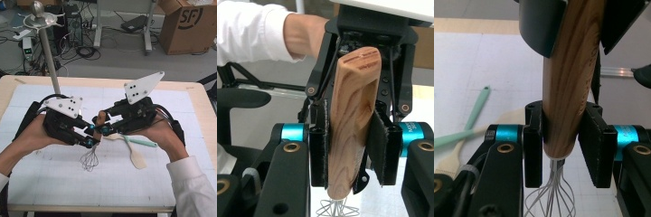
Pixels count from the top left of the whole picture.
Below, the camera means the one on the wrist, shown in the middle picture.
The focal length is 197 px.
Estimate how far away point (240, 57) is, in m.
0.365
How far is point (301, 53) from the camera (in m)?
0.315
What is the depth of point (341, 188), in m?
0.123
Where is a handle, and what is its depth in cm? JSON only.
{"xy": [354, 103], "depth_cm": 8.2}
